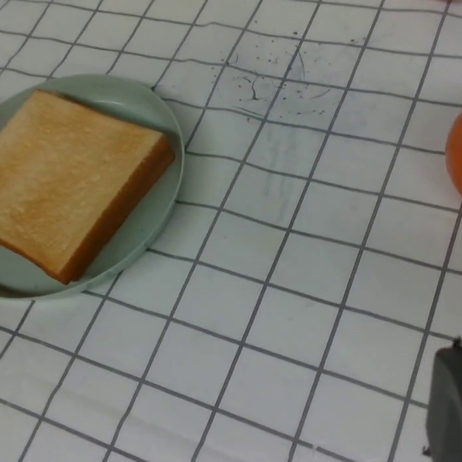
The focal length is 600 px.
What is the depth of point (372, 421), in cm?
31.3
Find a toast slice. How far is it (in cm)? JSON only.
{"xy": [49, 189], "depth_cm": 39.1}
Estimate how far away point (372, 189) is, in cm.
37.9
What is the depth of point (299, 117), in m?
0.418
